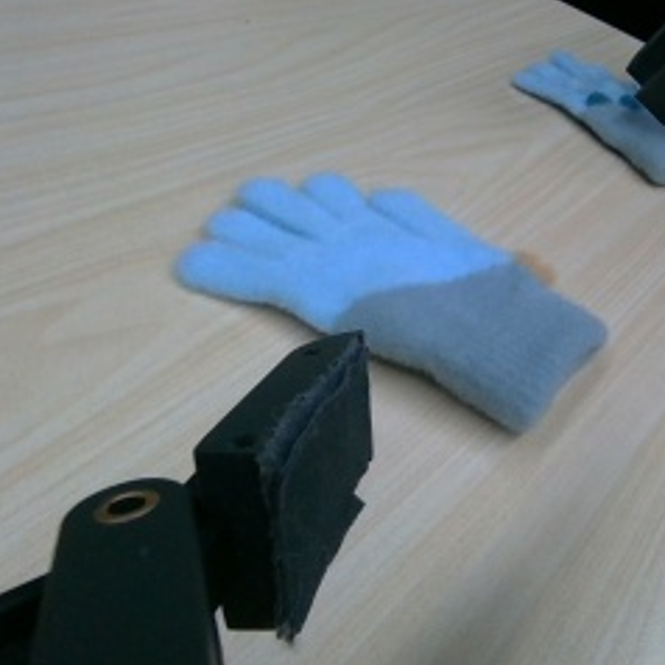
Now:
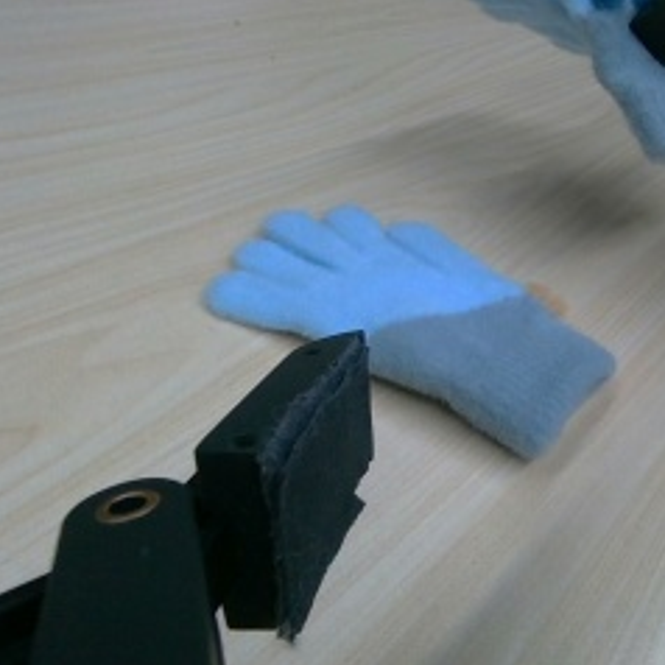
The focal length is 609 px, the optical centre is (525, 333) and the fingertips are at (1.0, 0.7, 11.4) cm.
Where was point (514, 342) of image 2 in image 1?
[501, 312]
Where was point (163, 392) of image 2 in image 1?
[131, 368]
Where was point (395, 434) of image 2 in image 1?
[377, 408]
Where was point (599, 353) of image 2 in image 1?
[591, 322]
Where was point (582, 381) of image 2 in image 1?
[573, 351]
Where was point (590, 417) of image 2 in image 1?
[582, 387]
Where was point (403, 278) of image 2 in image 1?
[385, 246]
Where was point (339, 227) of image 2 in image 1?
[317, 195]
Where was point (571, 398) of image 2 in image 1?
[562, 368]
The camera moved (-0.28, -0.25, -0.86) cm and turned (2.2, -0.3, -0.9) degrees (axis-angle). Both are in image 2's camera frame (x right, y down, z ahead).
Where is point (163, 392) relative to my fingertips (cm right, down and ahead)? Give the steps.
Match in image 1: (131, 368)
Lens distortion: small
Without the rotation = (131, 368) rotated by (-2.2, 0.3, 0.9) degrees = (134, 385)
Shift in x = 134 - 163 = -29 px
Pixels from centre = 134 - 525 = -391 px
Depth = (focal length * move right - pixels from centre * move ahead) / shift = (609 * (-0.28) - (-391) * (-0.86)) / (-29) = (-170.52 - 336.26) / (-29) = -506.78 / (-29) = 17.5 cm
Right of the camera = (x - centre x) * depth / focal length = (163 - 525) * 17.5 / 609 = -10.4 cm
Down from the camera = (y - centre y) * depth / focal length = (392 - 333) * 17.5 / 609 = 1.7 cm
From the fingertips = (right, down, depth) - fingertips = (-10.4, 1.7, 17.5) - (1.0, 0.7, 11.4) = (-11.4, 1.0, 6.1) cm
Would the fingertips close on that exact spot? no
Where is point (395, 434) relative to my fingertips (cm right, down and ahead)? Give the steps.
Match in image 1: (377, 408)
Lens distortion: small
Without the rotation = (377, 408) rotated by (-2.2, 0.3, 0.9) degrees = (378, 429)
Shift in x = 378 - 395 = -17 px
Pixels from centre = 378 - 525 = -147 px
Depth = (focal length * move right - pixels from centre * move ahead) / shift = (609 * (-0.28) - (-147) * (-0.86)) / (-17) = (-170.52 - 126.42) / (-17) = -296.94 / (-17) = 17.5 cm
Right of the camera = (x - centre x) * depth / focal length = (395 - 525) * 17.5 / 609 = -3.7 cm
Down from the camera = (y - centre y) * depth / focal length = (434 - 333) * 17.5 / 609 = 2.9 cm
From the fingertips = (right, down, depth) - fingertips = (-3.7, 2.9, 17.5) - (1.0, 0.7, 11.4) = (-4.7, 2.2, 6.1) cm
Would the fingertips close on that exact spot? no
